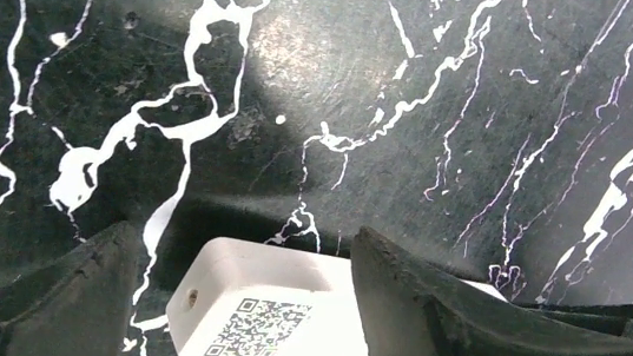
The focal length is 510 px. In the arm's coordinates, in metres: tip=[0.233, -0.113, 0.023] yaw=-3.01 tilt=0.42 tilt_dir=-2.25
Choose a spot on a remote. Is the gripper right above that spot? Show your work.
Remote: pixel (266, 314)
Spot straight below the gripper: (242, 231)
Gap right in the image ~ 0.002 m
Gap up in the image ~ -0.018 m
Image right, in the arm's axes = (cos(yaw), sin(yaw)) = (cos(-3.01), sin(-3.01)) = (-0.991, -0.131)
Image up, in the arm's axes = (-sin(yaw), cos(yaw)) = (0.131, -0.991)
Move = gap right * image right + gap up * image up = 0.002 * (-0.991, -0.131) + (-0.018) * (0.131, -0.991) = (-0.004, 0.018) m
New position = tip + move = (0.233, -0.113) + (-0.004, 0.018) = (0.229, -0.095) m
Length of the move = sqrt((-0.004)**2 + 0.018**2) = 0.018 m
Lined up (within 0.02 m)? 0.018 < 0.02, so yes
